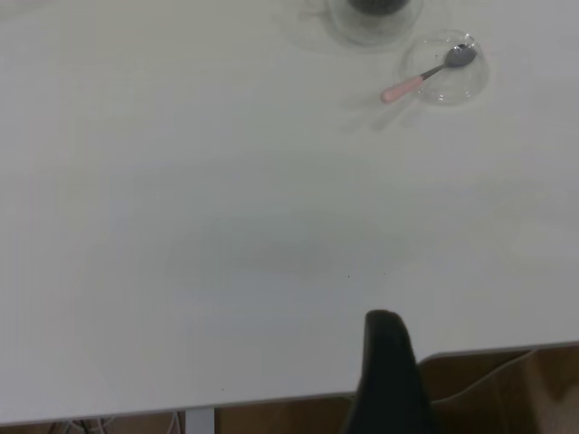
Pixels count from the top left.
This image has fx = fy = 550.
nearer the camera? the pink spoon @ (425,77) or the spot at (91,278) the spot at (91,278)
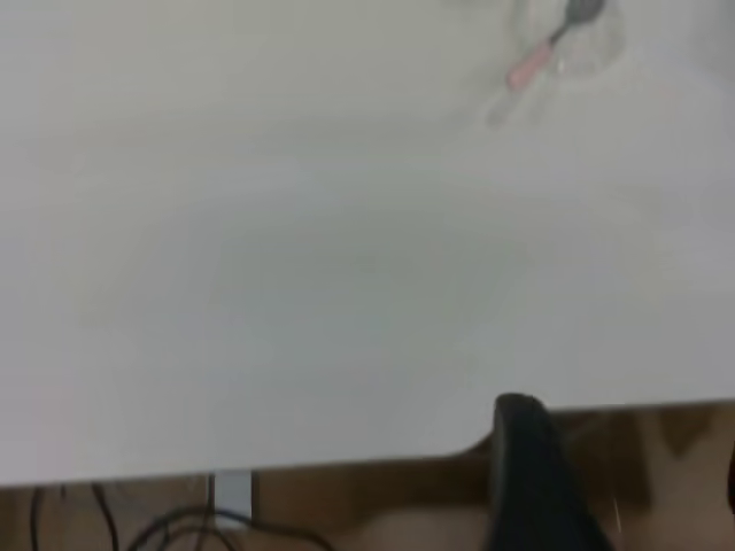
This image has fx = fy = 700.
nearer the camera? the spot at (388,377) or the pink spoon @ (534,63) the spot at (388,377)
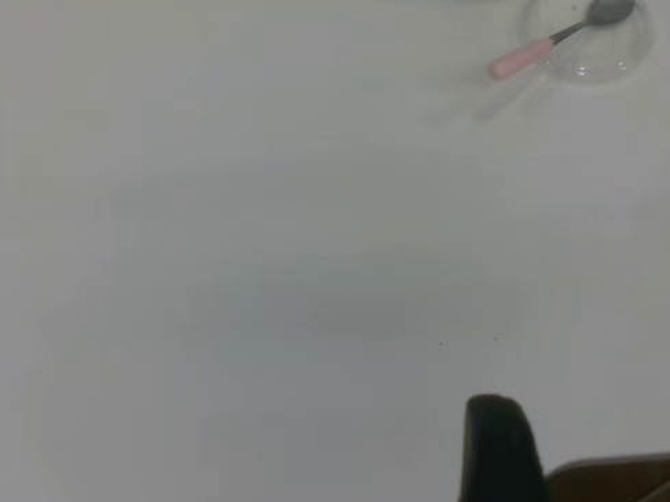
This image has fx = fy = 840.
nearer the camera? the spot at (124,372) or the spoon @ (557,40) the spot at (124,372)
